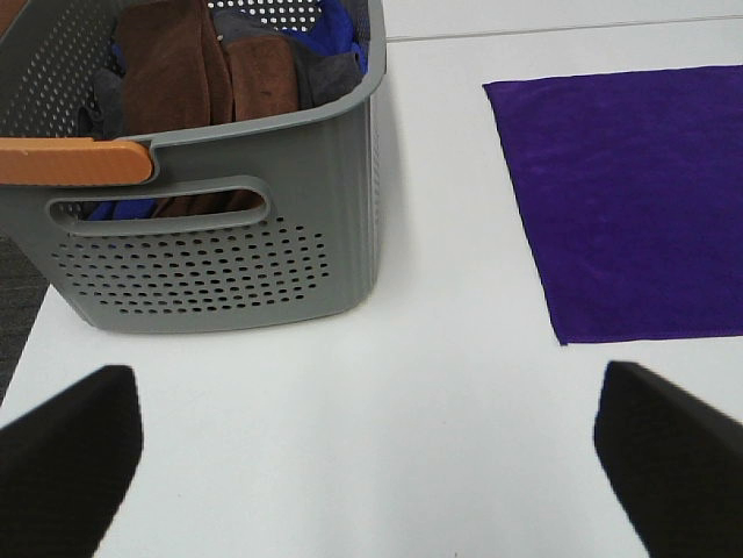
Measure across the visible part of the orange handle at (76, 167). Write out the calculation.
Physical size: about 2.6 cm
Edge pixels: (76, 137), (76, 186)
Size in pixels = 186 - 137 = 49 px
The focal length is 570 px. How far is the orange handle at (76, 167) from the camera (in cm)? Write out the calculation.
Distance = focal length * physical size / size in pixels = 570 * 2.6 / 49 = 30.2 cm
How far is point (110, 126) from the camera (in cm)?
46.5
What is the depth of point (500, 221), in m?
0.494
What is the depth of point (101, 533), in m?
0.105
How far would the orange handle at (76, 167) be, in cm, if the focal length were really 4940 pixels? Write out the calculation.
Distance = focal length * physical size / size in pixels = 4940 * 2.6 / 49 = 262.1 cm
